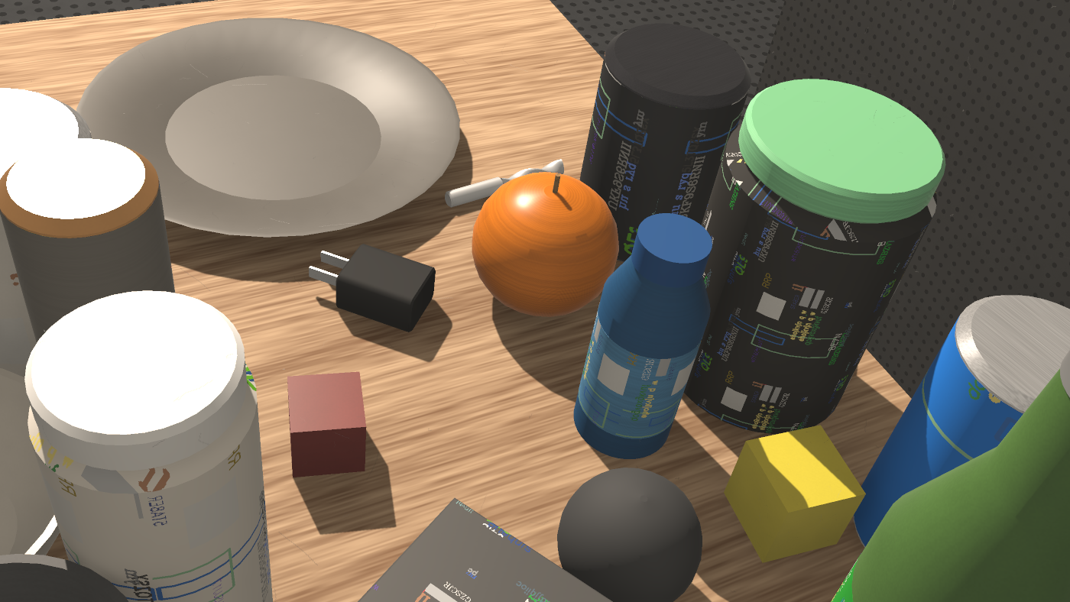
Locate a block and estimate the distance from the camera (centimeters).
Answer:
(326, 424), 43.8 centimeters

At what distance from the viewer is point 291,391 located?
448 mm

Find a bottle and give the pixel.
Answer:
(645,339)

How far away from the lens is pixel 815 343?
0.46m

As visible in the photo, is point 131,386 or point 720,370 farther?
point 720,370

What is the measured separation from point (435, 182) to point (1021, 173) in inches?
18.05

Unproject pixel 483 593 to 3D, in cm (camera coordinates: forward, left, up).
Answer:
(34.3, 1.7, -9.4)

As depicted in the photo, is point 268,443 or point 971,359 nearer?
point 971,359

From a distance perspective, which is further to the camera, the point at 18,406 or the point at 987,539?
the point at 18,406

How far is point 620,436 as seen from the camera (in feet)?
1.55

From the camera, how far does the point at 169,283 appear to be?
0.41 meters

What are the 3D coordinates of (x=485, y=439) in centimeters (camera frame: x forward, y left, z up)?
(48.2, 2.2, -6.3)

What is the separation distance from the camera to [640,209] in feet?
1.80

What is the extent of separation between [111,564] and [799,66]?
0.82m

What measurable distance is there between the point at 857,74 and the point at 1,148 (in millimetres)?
716

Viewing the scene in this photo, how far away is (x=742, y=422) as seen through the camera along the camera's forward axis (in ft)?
1.63

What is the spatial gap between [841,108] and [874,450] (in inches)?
6.56

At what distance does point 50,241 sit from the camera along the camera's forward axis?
0.36 metres

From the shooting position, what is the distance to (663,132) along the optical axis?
51.5cm
